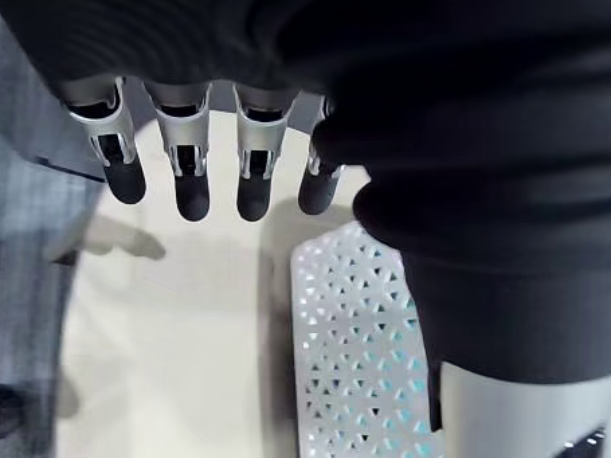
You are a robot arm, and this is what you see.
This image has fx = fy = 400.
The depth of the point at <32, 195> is 21.1 inches.
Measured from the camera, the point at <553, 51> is 1.9 inches away.
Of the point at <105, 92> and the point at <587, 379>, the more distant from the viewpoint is the point at <105, 92>.
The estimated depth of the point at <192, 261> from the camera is 8.6 inches.
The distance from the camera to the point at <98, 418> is 6.8 inches.
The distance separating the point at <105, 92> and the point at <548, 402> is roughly 4.5 inches.
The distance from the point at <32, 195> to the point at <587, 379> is 24.9 inches.
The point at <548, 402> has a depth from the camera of 2.8 inches.
